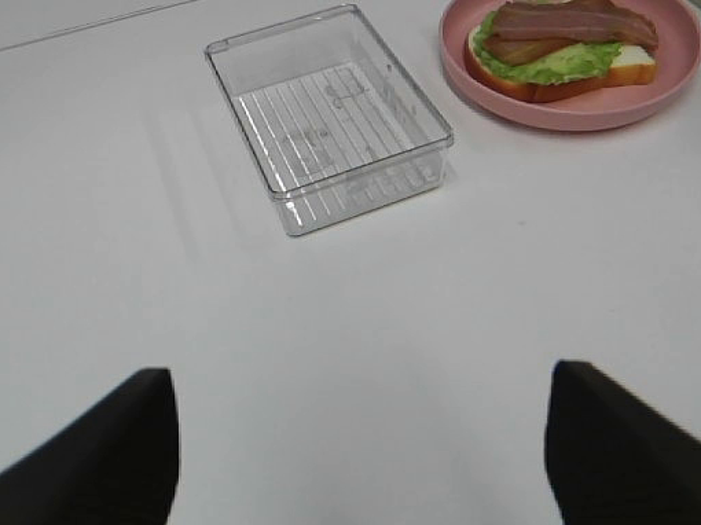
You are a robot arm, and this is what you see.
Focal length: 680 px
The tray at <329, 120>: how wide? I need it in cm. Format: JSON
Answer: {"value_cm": 13.6}
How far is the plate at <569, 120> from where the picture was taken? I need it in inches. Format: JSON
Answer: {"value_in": 19.8}
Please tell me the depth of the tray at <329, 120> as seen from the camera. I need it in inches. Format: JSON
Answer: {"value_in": 21.7}
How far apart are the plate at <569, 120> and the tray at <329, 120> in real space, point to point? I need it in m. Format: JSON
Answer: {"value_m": 0.187}
